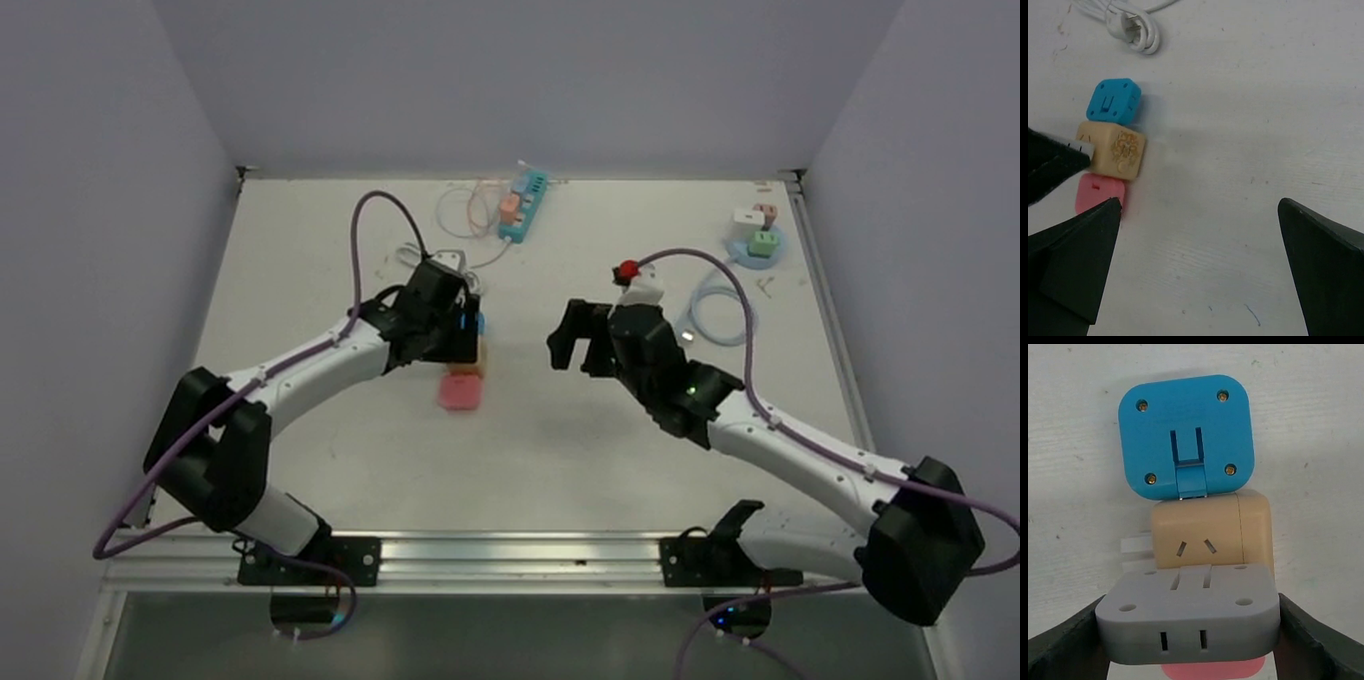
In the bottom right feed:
**I'd like to know the width of the blue plug at (1186, 435). [metres]**
0.063

